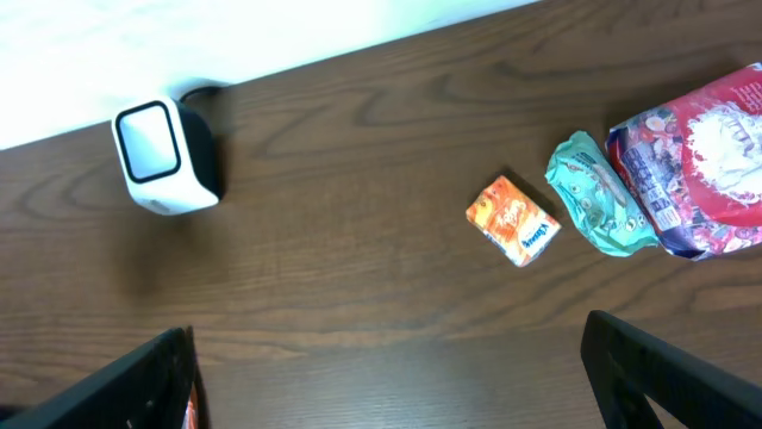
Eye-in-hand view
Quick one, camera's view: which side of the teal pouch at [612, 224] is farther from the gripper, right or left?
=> right
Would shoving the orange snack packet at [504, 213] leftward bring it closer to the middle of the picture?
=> yes
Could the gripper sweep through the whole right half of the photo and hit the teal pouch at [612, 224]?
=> yes
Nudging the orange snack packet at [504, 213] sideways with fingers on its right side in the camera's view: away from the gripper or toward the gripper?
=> toward the gripper
